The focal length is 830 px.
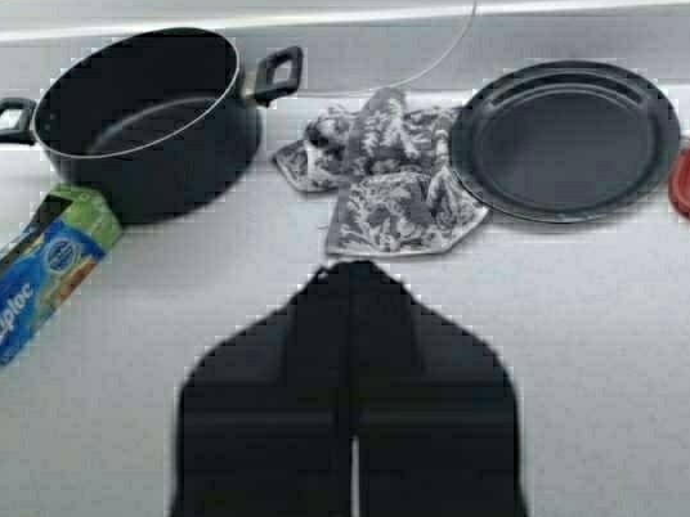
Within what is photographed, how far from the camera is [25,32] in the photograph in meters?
1.034

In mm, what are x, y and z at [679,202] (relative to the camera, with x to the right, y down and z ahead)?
(295, -49, 716)

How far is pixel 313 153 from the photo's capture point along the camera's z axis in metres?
0.845

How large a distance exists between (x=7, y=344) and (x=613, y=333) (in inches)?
21.34

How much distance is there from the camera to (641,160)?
76.5 cm

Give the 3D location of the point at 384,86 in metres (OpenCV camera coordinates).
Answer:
(0.045, -0.195, 0.936)

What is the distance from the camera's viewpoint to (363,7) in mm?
884

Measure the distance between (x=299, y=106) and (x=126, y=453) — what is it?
453 millimetres

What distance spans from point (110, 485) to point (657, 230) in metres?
0.505

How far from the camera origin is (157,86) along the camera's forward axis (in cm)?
99.8

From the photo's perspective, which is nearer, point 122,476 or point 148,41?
point 122,476

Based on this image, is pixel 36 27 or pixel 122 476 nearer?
pixel 122 476

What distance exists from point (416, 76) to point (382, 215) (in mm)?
203

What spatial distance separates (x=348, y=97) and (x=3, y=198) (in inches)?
16.38

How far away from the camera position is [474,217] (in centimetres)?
75.6

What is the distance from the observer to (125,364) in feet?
2.461

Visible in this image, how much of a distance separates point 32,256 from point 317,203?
0.274 meters

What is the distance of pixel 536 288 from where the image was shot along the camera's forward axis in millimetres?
701

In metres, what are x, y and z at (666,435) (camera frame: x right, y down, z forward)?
(0.230, 0.127, 0.583)

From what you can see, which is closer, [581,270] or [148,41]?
[581,270]

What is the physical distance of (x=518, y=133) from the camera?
0.823 metres
